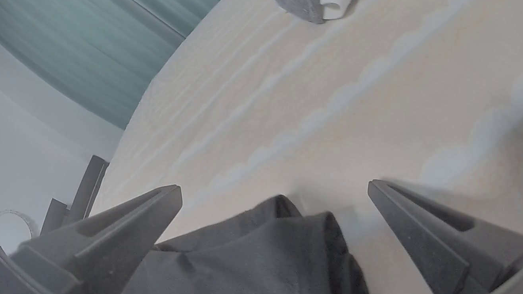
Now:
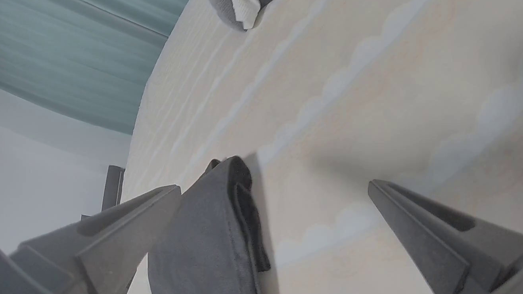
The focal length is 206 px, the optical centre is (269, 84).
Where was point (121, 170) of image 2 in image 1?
[105, 163]
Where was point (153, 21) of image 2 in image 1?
[175, 19]
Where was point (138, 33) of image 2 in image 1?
[156, 28]
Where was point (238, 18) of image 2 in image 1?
[325, 0]
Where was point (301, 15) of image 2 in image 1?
[436, 4]
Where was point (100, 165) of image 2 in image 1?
[84, 152]
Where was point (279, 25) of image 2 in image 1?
[395, 15]
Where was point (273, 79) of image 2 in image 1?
[403, 79]
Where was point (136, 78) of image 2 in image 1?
[143, 73]
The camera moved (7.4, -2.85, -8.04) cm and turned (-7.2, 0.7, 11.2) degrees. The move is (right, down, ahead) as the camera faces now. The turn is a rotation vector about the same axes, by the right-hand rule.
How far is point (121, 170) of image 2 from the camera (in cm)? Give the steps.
Match in image 1: (105, 163)
Lens distortion: too large to triangulate
Estimated depth ≈ 201.7 cm
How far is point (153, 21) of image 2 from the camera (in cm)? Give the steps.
Match in image 1: (175, 19)
Lens distortion: too large to triangulate
Estimated depth ≈ 151.1 cm
